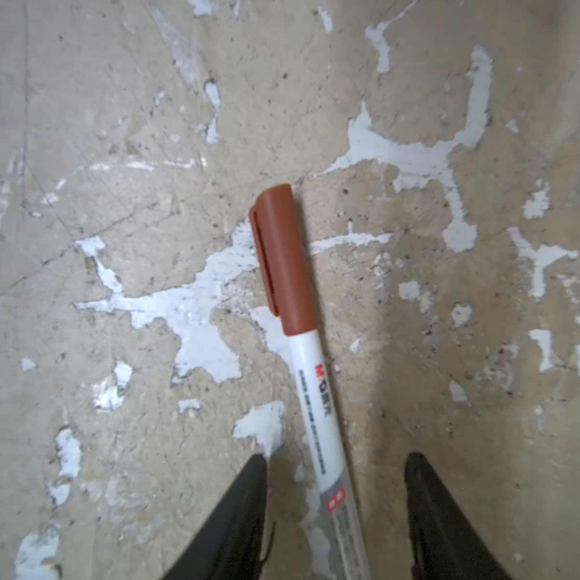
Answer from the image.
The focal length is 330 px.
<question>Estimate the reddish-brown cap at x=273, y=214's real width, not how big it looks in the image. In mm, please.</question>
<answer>About 14 mm.</answer>
